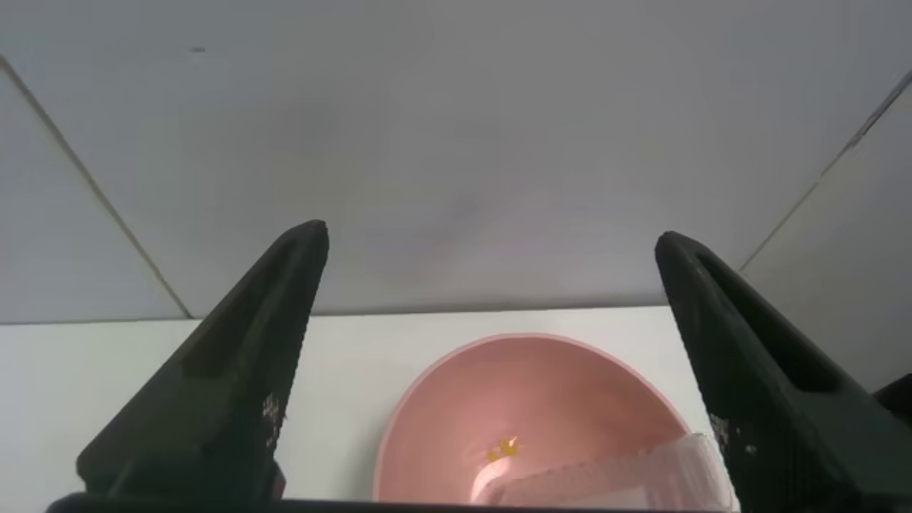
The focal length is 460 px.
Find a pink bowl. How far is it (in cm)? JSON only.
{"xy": [527, 405], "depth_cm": 26.6}
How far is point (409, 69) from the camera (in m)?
0.197
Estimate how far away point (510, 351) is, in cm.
25.0
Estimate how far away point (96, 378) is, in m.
0.295
